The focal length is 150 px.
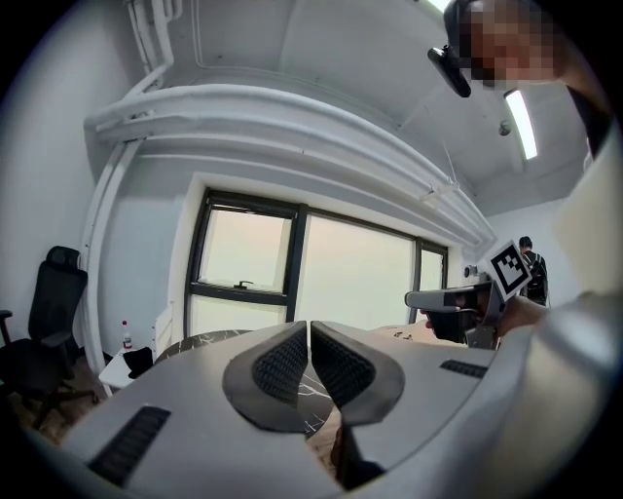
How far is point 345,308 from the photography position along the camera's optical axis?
1448 millimetres

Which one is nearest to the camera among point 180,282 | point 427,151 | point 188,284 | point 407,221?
point 180,282

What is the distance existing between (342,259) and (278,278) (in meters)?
0.667

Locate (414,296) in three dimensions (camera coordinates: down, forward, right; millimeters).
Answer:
(67, 178, 150)

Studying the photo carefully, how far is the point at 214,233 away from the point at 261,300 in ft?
2.451

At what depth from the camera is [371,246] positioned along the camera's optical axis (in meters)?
1.626

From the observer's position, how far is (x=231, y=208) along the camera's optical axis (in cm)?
121.3

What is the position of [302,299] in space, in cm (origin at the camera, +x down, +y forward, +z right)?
(47.3, 134.0, -6.2)

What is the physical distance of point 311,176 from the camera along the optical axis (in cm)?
114.0

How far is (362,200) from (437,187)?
73.4 centimetres

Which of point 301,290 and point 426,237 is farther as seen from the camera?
point 426,237

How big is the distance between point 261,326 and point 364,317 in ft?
3.584

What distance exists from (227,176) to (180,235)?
55.7 centimetres

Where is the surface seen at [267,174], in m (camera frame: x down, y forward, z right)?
(-0.578, 1.044, -0.321)

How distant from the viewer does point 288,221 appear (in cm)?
140.5

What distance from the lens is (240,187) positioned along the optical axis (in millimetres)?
1140

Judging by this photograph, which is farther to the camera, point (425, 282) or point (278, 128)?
point (425, 282)

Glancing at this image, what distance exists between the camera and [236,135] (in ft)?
2.524

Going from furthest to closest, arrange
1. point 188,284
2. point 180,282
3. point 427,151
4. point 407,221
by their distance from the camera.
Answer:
point 427,151
point 407,221
point 188,284
point 180,282

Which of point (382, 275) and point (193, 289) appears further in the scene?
point (382, 275)

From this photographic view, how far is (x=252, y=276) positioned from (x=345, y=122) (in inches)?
52.97

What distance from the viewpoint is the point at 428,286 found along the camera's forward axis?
183.0cm

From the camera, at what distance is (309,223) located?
4.769 ft
